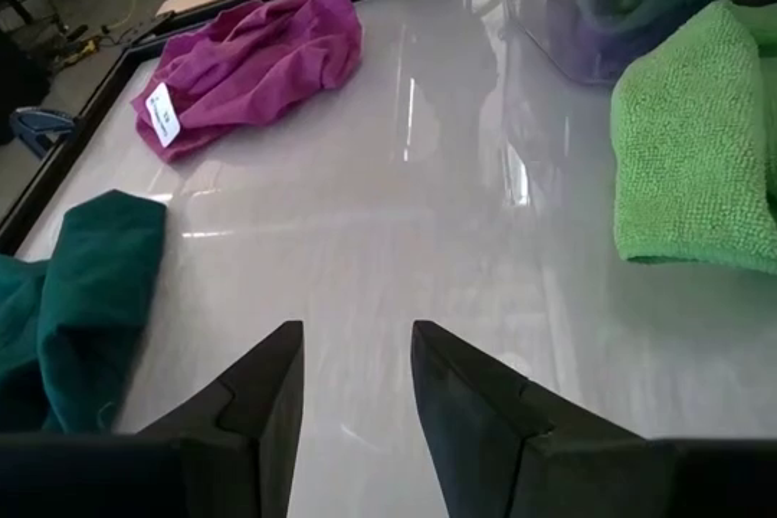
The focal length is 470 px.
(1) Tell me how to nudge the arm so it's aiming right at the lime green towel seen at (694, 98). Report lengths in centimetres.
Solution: Right by 14.5cm / up by 5.4cm.
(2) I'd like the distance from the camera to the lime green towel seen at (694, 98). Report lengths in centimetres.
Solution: 19.2cm.
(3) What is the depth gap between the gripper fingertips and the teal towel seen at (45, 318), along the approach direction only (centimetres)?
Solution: 13.0cm.
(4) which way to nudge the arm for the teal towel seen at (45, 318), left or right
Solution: Left.
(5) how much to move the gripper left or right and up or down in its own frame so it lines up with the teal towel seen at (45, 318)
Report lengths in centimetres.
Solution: Left by 16.1cm / down by 5.9cm.
